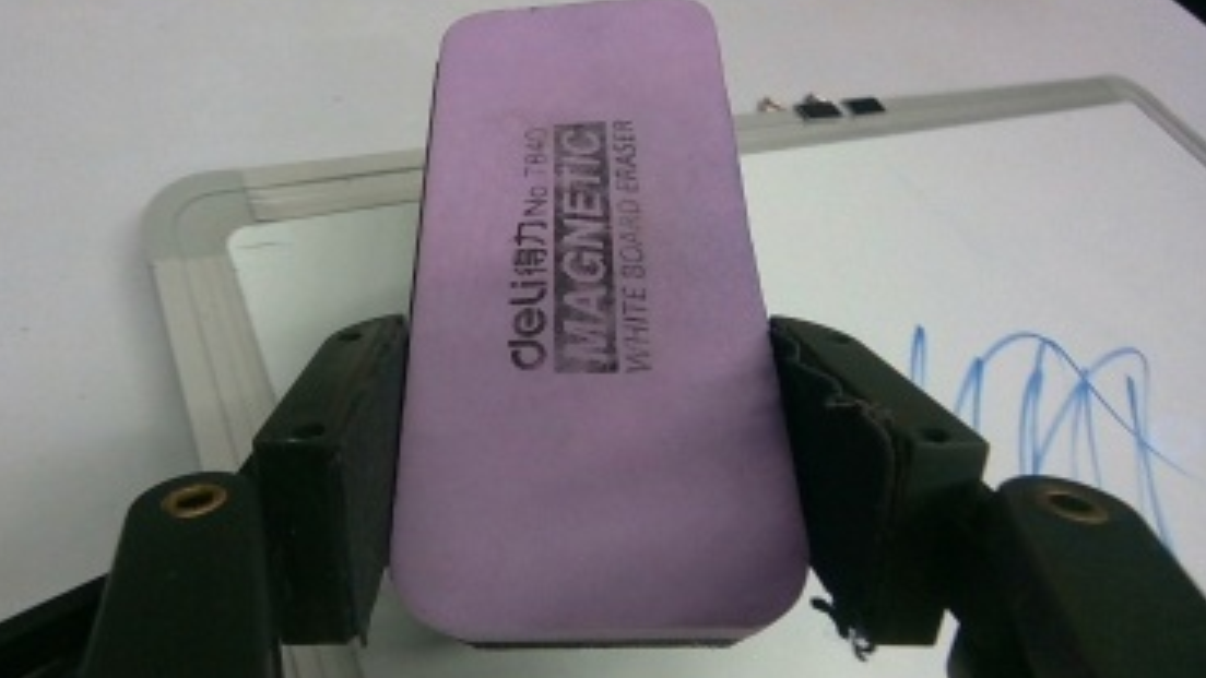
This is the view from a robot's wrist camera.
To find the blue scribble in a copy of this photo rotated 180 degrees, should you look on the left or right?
Left

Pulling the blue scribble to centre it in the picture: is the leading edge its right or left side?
Left

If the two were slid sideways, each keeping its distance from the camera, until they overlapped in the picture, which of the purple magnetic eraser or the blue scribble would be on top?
The purple magnetic eraser

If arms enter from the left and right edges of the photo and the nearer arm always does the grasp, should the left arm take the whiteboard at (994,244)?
No

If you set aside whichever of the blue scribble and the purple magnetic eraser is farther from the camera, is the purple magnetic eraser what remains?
Yes

